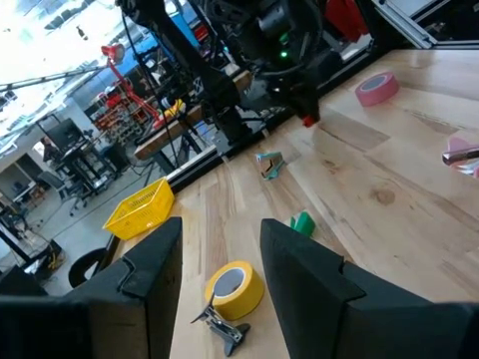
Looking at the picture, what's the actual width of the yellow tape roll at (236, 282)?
5.6 cm

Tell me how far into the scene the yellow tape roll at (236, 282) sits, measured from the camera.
35.0 cm

